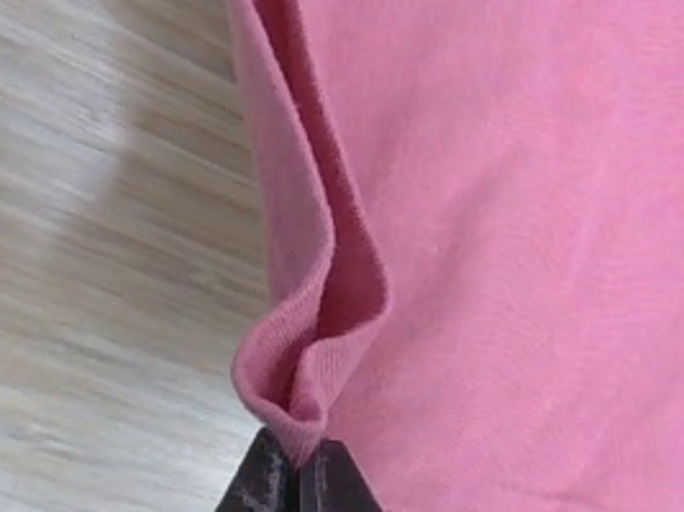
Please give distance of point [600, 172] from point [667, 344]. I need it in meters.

0.053 m

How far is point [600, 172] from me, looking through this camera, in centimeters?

25.4 cm

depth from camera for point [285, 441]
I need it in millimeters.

141 mm

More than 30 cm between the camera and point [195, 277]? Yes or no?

no

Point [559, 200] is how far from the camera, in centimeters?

24.9 cm

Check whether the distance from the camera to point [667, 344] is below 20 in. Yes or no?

yes

